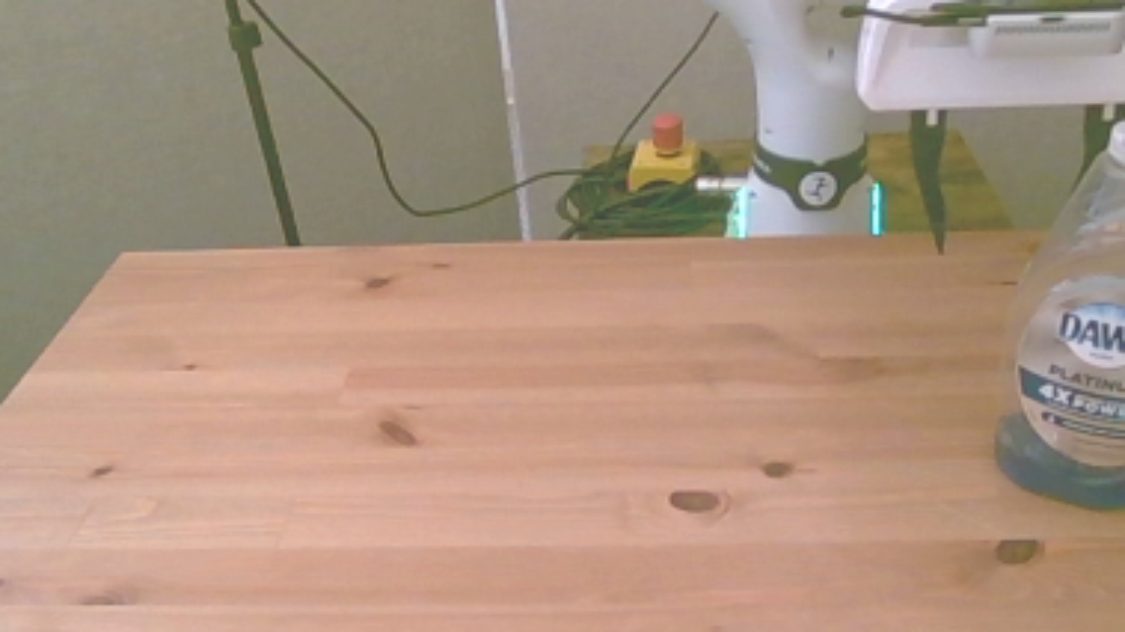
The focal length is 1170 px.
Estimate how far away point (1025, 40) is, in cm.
70.3
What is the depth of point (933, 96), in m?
0.719
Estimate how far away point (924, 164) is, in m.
0.746
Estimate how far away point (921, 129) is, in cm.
73.6
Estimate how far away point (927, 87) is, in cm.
71.7
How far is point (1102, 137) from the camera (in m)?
0.730
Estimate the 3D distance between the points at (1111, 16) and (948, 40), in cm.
9.5
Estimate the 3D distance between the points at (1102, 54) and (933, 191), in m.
0.128
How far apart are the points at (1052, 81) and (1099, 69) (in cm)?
2.8
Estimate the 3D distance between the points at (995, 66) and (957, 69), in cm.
2.3
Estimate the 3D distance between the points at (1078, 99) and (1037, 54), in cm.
4.0
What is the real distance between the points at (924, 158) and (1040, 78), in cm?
8.3
